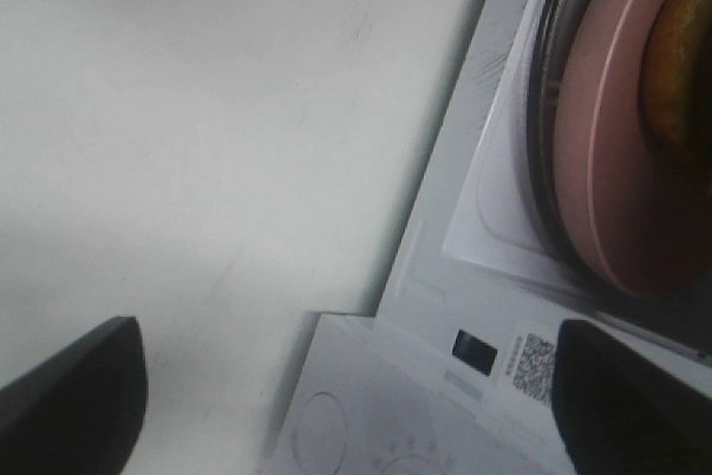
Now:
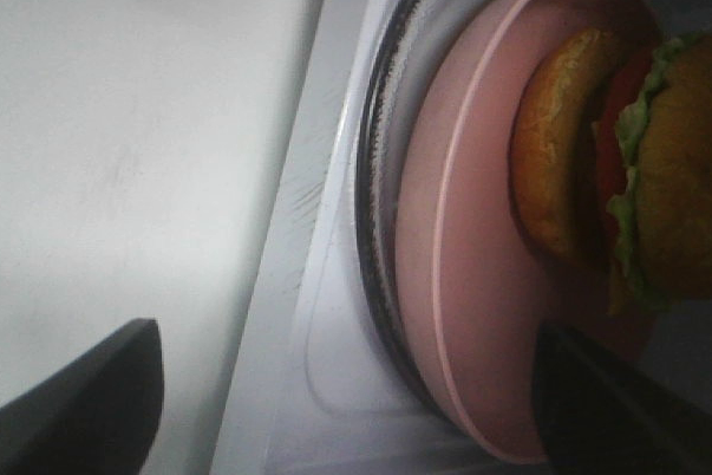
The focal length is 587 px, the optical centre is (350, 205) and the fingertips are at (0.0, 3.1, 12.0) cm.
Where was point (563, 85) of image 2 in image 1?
[697, 2]
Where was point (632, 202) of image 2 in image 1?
out of view
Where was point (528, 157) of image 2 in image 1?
[661, 58]
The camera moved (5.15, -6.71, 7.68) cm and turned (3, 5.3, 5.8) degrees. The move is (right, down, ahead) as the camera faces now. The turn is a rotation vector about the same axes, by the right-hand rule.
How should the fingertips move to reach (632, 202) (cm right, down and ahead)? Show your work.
Match in image 1: out of view, so can't triangulate
Depth by eye ≈ 23.4 cm
Right of the camera = (x - centre x) * depth / focal length = (632 - 350) * 23.4 / 587 = 11.2 cm
Down from the camera = (y - centre y) * depth / focal length = (202 - 205) * 23.4 / 587 = -0.1 cm
From the fingertips = (right, down, depth) - fingertips = (11.2, -0.1, 23.4) - (0.0, 3.1, 12.0) = (11.2, -3.2, 11.4) cm
Is that point where the fingertips would close? no
